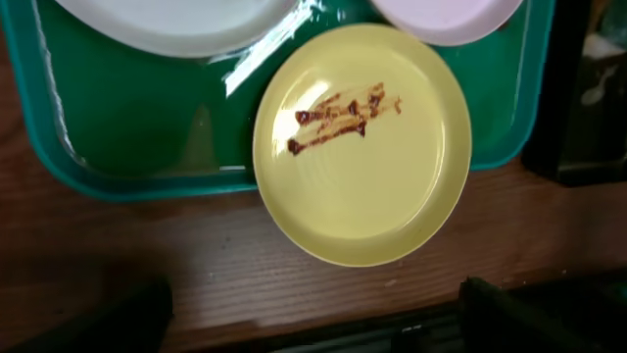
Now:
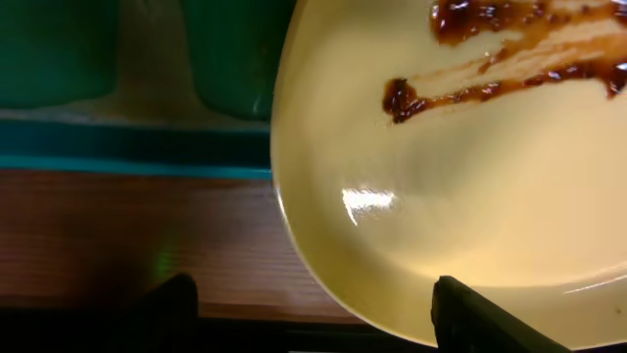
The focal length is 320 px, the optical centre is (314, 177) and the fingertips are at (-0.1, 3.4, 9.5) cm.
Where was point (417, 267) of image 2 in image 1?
[327, 232]
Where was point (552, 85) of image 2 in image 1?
[342, 135]
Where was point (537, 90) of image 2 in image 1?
[338, 137]
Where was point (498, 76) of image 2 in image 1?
[323, 134]
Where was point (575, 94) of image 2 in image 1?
[350, 138]
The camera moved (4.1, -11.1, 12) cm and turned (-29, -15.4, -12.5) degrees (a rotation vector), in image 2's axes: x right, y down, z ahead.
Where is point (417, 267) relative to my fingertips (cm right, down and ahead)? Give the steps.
Match in image 1: (327, 232)
Lens distortion: small
With the camera's turn undone = (327, 232) rotated by (29, 15.4, 12.5) degrees = (425, 76)
Parallax in y = 76 − 267 = -191 px
Pixels from centre = 76 − 177 = -101 px
Depth = (focal length × move down − pixels from centre × move ahead) ÷ parallax = (320 × (-11.1) − (-101) × 12) ÷ (-191) = (-3552 − (-1212)) ÷ (-191) = -2340 ÷ (-191) = 12.3 cm
Right of the camera = (x − centre x) × depth ÷ focal length = (417 − 314) × 12.3 ÷ 320 = 4.0 cm
Down from the camera = (y − centre y) × depth ÷ focal length = (267 − 177) × 12.3 ÷ 320 = 3.5 cm
Offset = (right, down, depth) − fingertips = (4.0, 3.5, 12.3) − (-0.1, 3.4, 9.5) = (4.1, 0.1, 2.8) cm
Would the fingertips close on that exact spot? no
